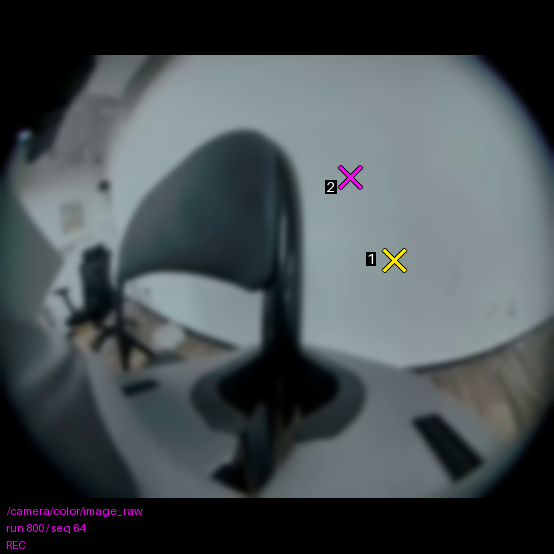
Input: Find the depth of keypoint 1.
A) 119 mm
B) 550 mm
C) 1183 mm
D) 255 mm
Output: D) 255 mm
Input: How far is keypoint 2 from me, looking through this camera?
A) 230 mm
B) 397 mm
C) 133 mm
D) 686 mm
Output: A) 230 mm
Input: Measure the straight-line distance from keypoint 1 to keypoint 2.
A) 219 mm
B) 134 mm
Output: A) 219 mm
